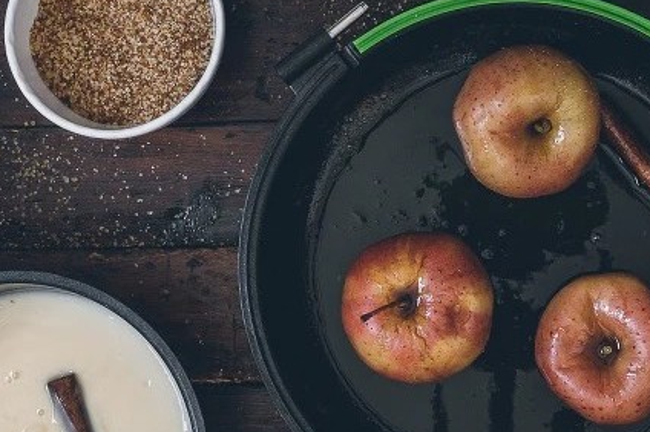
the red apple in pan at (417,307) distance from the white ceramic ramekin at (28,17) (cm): 24.3
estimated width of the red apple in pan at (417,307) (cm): 7.1
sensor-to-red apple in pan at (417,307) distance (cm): 52.3
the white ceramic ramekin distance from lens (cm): 55.6
